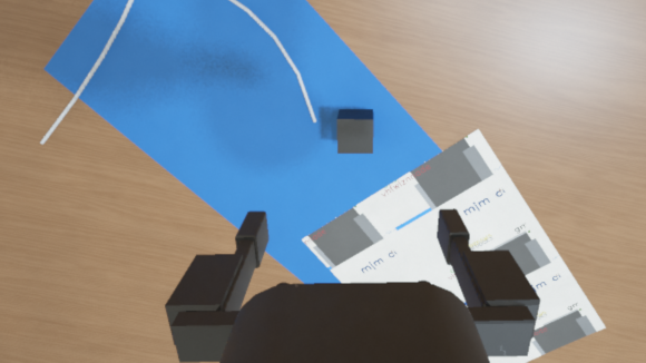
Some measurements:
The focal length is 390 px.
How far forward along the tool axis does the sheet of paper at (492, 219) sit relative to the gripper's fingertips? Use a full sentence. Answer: The approach depth from the fingertips to the sheet of paper is about 20.7cm.
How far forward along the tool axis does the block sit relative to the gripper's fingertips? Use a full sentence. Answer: The approach depth from the fingertips to the block is about 17.8cm.
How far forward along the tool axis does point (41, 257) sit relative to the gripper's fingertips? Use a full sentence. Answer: The approach depth from the fingertips to point (41, 257) is about 23.0cm.
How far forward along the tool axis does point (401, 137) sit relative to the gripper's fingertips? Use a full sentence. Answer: The approach depth from the fingertips to point (401, 137) is about 20.8cm.
